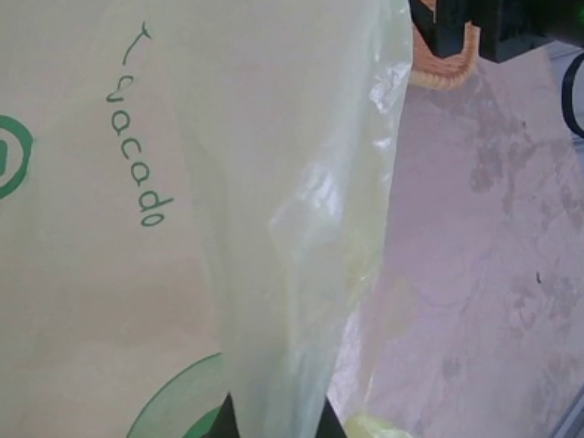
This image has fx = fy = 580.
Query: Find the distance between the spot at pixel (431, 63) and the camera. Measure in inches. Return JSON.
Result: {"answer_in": 17.3}
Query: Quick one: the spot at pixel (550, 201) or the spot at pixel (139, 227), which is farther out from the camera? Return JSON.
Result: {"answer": "spot at pixel (550, 201)"}
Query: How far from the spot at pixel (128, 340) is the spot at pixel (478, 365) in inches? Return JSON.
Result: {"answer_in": 12.1}
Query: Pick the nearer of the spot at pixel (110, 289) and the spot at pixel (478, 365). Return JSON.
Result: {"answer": "spot at pixel (110, 289)"}
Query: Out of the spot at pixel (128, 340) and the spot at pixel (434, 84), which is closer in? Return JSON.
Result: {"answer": "spot at pixel (128, 340)"}
